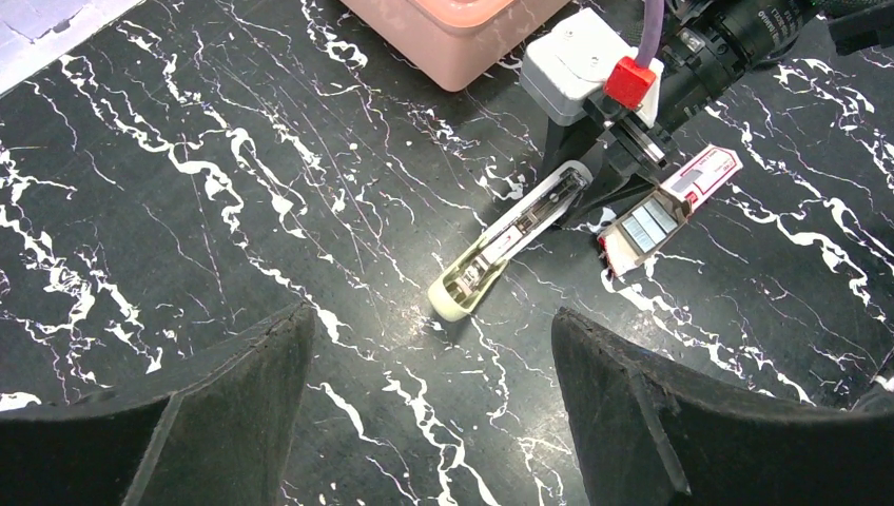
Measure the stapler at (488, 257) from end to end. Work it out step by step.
True span ≈ 15.9 cm
Edges: (437, 313), (579, 162)
Apparent span = sqrt((579 - 437)^2 + (313 - 162)^2) = 207 px
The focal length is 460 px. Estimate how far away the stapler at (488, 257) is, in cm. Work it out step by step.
Distance from the camera = focal length * true span / apparent span = 460 * 15.9 / 207 = 35.3 cm
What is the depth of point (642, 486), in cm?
8.4
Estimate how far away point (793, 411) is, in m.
0.065
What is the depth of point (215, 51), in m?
0.422
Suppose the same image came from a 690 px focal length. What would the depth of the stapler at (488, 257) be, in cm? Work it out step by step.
Distance from the camera = focal length * true span / apparent span = 690 * 15.9 / 207 = 53.0 cm
